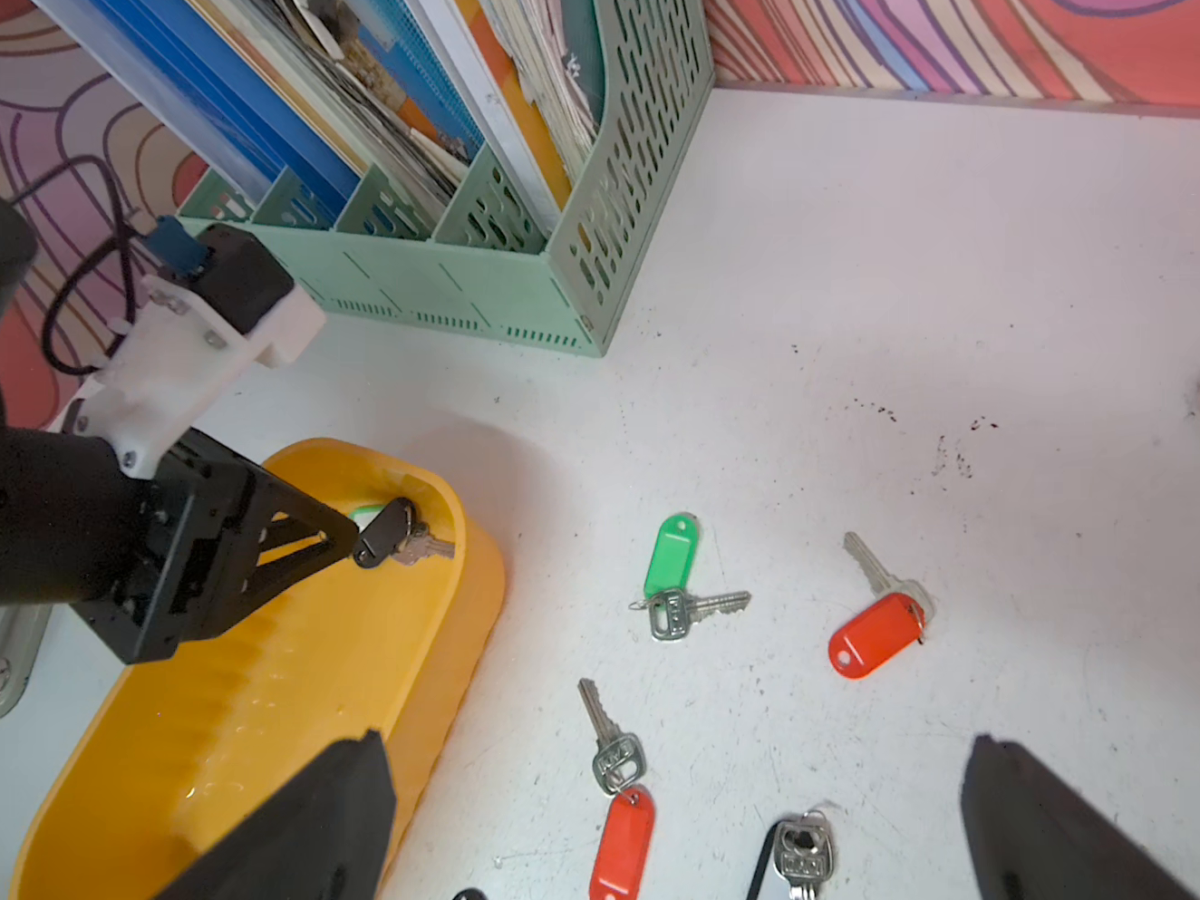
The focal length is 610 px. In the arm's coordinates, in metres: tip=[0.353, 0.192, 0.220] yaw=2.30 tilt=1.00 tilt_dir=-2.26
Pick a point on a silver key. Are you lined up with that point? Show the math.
Silver key: at (621, 766)
Going straight down, the gripper lands at: (791, 796)
Gap right in the image ~ -0.082 m
Gap up in the image ~ 0.012 m
Image right, in the arm's axes = (cos(yaw), sin(yaw)) = (cos(2.30), sin(2.30)) = (-0.666, 0.746)
Image up, in the arm's axes = (-sin(yaw), cos(yaw)) = (-0.746, -0.666)
Move = gap right * image right + gap up * image up = -0.082 * (-0.666, 0.746) + 0.012 * (-0.746, -0.666) = (0.046, -0.069) m
Goal = tip + move = (0.353, 0.192) + (0.046, -0.069) = (0.399, 0.123) m
Distance to move = sqrt(0.046**2 + (-0.069)**2) = 0.083 m
Lined up (within 0.02 m)? 0.083 >= 0.02, so no
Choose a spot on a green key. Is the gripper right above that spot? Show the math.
Green key: at (675, 543)
Going straight down, the gripper lands at: (791, 796)
Gap right in the image ~ -0.055 m
Gap up in the image ~ 0.113 m
Image right, in the arm's axes = (cos(yaw), sin(yaw)) = (cos(2.30), sin(2.30)) = (-0.666, 0.746)
Image up, in the arm's axes = (-sin(yaw), cos(yaw)) = (-0.746, -0.666)
Move = gap right * image right + gap up * image up = -0.055 * (-0.666, 0.746) + 0.113 * (-0.746, -0.666) = (-0.048, -0.116) m
Goal = tip + move = (0.353, 0.192) + (-0.048, -0.116) = (0.305, 0.076) m
Distance to move = sqrt((-0.048)**2 + (-0.116)**2) = 0.126 m
Lined up (within 0.02 m)? 0.126 >= 0.02, so no
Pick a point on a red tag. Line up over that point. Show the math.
Red tag: at (621, 856)
Going straight down, the gripper lands at: (791, 796)
Gap right in the image ~ -0.079 m
Gap up in the image ~ -0.023 m
Image right, in the arm's axes = (cos(yaw), sin(yaw)) = (cos(2.30), sin(2.30)) = (-0.666, 0.746)
Image up, in the arm's axes = (-sin(yaw), cos(yaw)) = (-0.746, -0.666)
Move = gap right * image right + gap up * image up = -0.079 * (-0.666, 0.746) + (-0.023) * (-0.746, -0.666) = (0.070, -0.044) m
Goal = tip + move = (0.353, 0.192) + (0.070, -0.044) = (0.423, 0.148) m
Distance to move = sqrt(0.070**2 + (-0.044)**2) = 0.083 m
Already lined up (within 0.02 m)? 0.083 >= 0.02, so no
